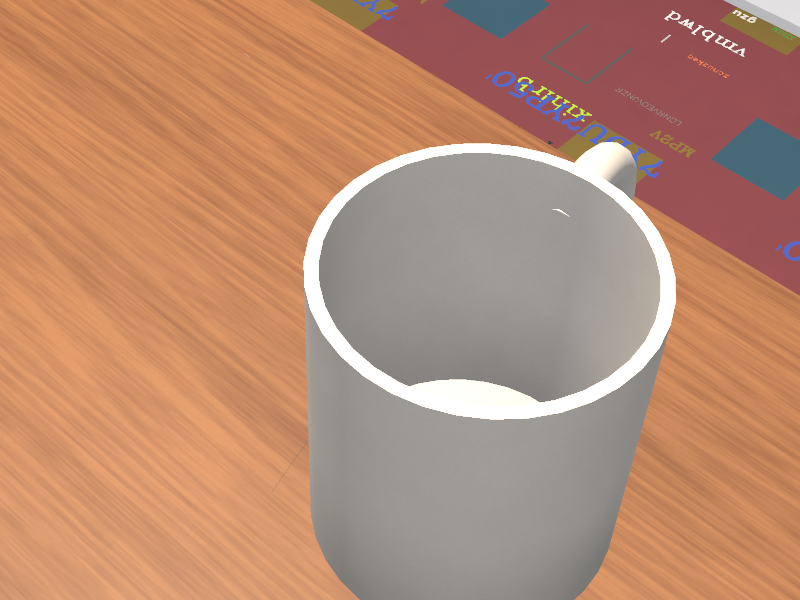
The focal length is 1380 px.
[request] How far is the mug near <486, 326> from where the picture was taken? Roughly is fine.
[reply] The depth is 13 inches.
[request] Compute the depth of point <360, 297> in camera coordinates. Roughly is fine.
[reply] It's 12 inches away.
[request] Determine whether point <567, 332> or point <346, 117> is closer to the camera.
[reply] Point <567, 332> sits closer.
[request] Which one is closer to the lens, point <324, 67> or point <364, 269>, in this image?
[reply] Point <364, 269> is closest.
